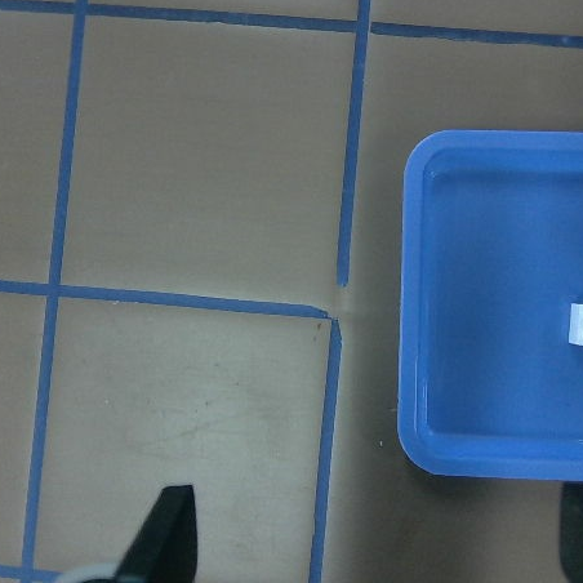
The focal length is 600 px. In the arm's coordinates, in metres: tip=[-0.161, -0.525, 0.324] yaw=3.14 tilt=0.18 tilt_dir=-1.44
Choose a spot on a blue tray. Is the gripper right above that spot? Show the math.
Blue tray: pixel (528, 222)
Spot straight below the gripper: (364, 372)
Error right in the image ~ 0.137 m
Error up in the image ~ 0.120 m
Image right, in the arm's axes = (cos(yaw), sin(yaw)) = (cos(3.14), sin(3.14)) = (-1.000, 0.002)
Image up, in the arm's axes = (-sin(yaw), cos(yaw)) = (-0.002, -1.000)
Move = error right * image right + error up * image up = 0.137 * (-1.000, 0.002) + 0.120 * (-0.002, -1.000) = (-0.137, -0.120) m
Goal = tip + move = (-0.161, -0.525) + (-0.137, -0.120) = (-0.298, -0.645) m
Distance to move = sqrt((-0.137)**2 + (-0.120)**2) = 0.182 m
Lined up (within 0.02 m)? 0.182 >= 0.02, so no
